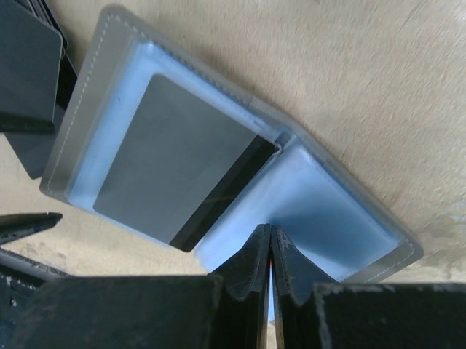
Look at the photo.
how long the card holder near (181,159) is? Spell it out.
Sixteen centimetres

